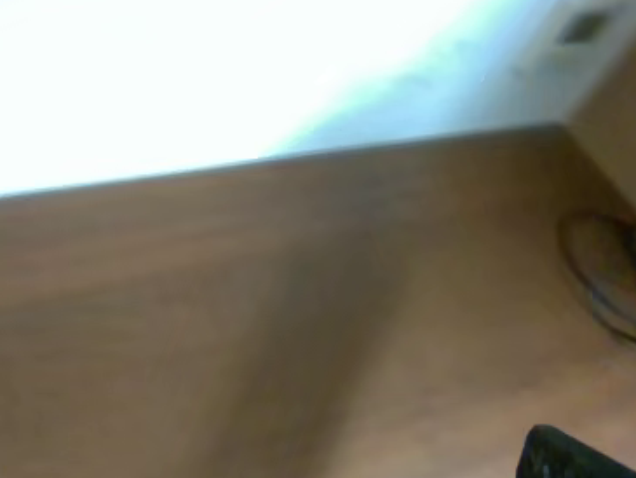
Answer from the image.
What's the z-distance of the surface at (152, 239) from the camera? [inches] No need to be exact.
27 inches
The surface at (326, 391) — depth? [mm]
650 millimetres
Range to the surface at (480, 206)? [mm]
925 millimetres
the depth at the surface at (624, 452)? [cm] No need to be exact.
73 centimetres
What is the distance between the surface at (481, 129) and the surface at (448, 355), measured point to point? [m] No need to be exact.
0.48 metres
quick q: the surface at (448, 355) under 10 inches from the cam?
no
